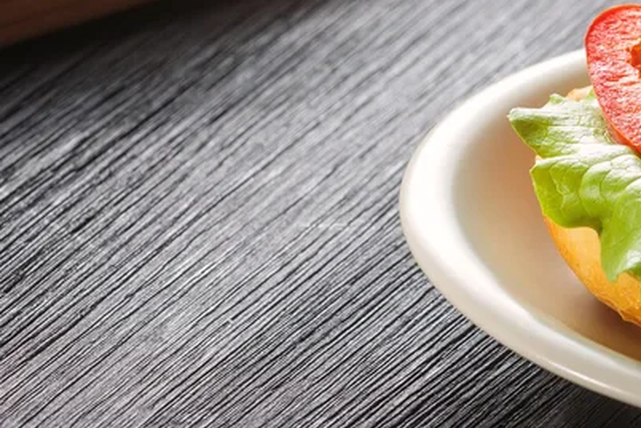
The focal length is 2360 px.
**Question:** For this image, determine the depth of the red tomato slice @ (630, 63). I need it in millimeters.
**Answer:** 556

